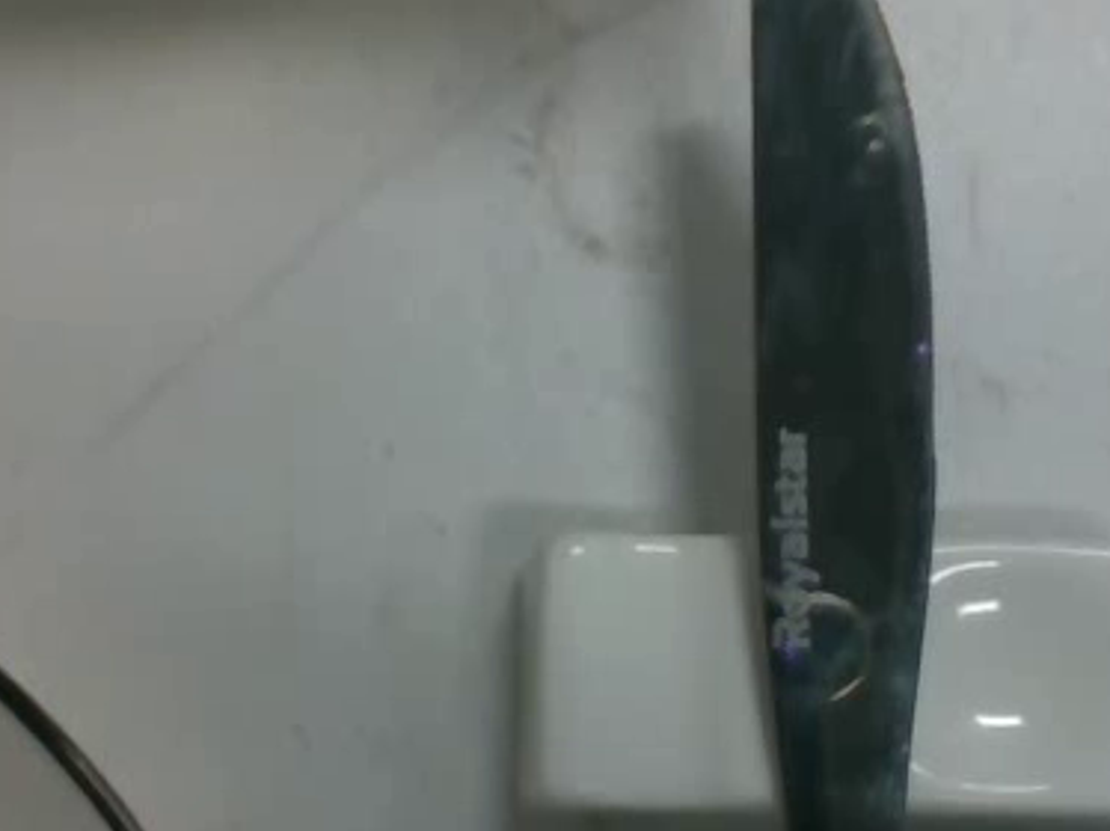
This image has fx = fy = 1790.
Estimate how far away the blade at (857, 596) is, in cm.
18.2
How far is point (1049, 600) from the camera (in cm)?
19.1
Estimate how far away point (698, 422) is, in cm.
20.8
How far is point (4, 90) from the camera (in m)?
0.213
